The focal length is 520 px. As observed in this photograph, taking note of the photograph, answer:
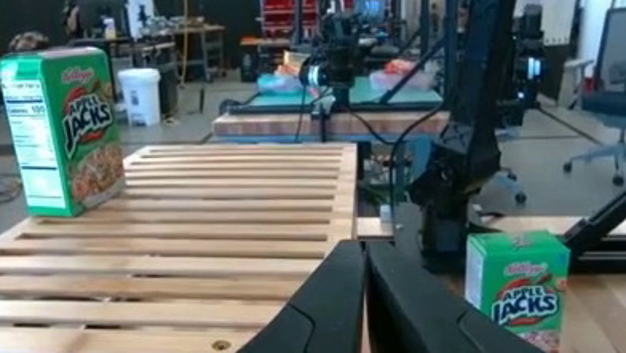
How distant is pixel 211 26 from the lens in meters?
5.275

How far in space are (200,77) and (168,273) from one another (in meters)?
5.431

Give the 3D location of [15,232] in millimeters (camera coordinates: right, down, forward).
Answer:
(-215, 40, 374)

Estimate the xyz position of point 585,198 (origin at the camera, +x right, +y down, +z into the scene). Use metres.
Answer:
(1.662, 0.136, 3.116)

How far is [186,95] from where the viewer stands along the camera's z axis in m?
5.475

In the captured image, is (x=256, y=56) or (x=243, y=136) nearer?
(x=243, y=136)

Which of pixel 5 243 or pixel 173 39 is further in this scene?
pixel 173 39

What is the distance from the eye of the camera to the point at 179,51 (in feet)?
17.821

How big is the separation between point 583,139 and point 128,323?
4.649 meters

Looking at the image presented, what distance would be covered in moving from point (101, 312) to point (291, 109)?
4.841 feet

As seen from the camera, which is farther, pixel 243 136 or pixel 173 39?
pixel 173 39

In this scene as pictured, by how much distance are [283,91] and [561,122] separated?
362.1 cm

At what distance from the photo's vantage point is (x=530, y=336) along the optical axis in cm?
43.9

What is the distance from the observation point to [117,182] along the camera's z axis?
44.5 cm

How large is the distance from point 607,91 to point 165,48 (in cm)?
403.9

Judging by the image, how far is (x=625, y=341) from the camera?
0.492m

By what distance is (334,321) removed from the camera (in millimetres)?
69

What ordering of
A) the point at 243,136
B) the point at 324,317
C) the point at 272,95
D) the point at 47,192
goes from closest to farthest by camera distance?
the point at 324,317 → the point at 47,192 → the point at 243,136 → the point at 272,95

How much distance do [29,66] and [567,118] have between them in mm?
5085

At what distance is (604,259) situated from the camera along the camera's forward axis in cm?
62.0

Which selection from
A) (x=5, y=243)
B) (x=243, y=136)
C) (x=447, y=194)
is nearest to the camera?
(x=5, y=243)

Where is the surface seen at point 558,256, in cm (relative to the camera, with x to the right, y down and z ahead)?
(20.2, 6.6, 42.1)

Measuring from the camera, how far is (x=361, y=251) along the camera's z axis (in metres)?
0.098
